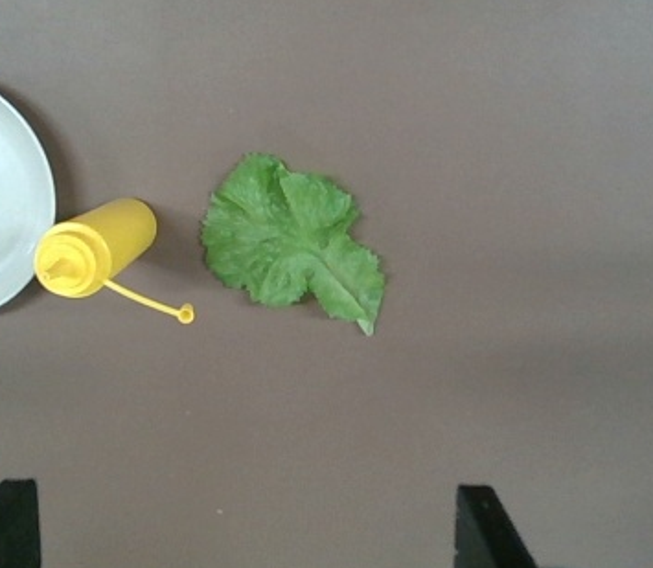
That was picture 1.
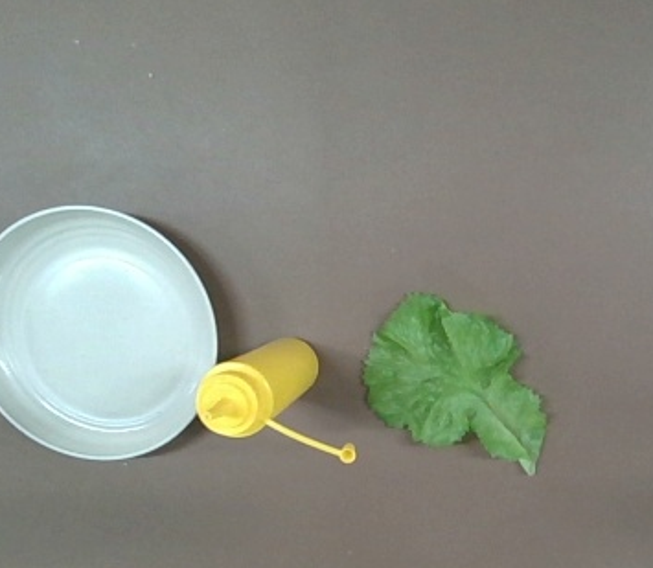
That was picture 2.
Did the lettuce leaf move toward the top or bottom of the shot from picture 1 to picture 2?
bottom
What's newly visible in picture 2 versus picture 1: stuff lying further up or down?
up
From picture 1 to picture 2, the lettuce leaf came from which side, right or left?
left
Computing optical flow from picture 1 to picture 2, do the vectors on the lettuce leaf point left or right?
right
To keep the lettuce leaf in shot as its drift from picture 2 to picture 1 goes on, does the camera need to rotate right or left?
left
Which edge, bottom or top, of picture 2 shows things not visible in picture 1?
top
